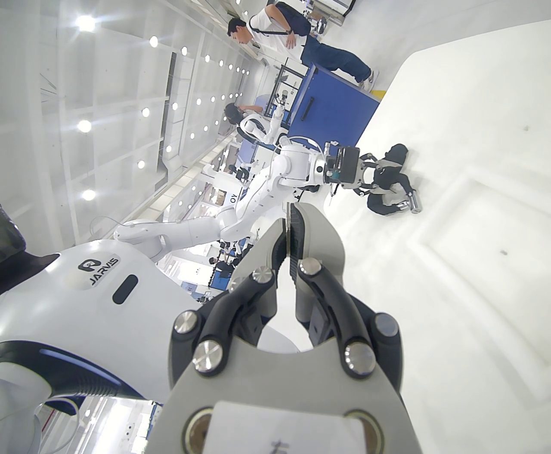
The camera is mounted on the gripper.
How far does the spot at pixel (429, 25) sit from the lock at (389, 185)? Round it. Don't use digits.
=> eighty inches
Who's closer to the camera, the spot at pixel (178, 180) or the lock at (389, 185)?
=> the lock at (389, 185)
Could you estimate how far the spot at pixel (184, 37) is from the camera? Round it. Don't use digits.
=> one hundred sixty-five inches
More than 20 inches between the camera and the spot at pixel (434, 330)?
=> nope
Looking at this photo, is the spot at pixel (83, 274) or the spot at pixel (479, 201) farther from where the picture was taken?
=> the spot at pixel (83, 274)
